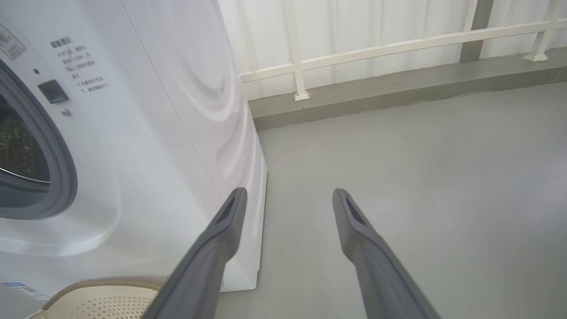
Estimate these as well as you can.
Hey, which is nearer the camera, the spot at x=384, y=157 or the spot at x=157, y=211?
the spot at x=157, y=211
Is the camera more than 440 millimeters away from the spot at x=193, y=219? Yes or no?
no
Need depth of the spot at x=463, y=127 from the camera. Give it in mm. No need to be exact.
787 millimeters
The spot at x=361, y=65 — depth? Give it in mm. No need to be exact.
1158 millimeters
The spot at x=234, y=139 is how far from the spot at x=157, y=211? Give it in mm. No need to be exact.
231 millimeters
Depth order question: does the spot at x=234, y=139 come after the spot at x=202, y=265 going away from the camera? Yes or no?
yes
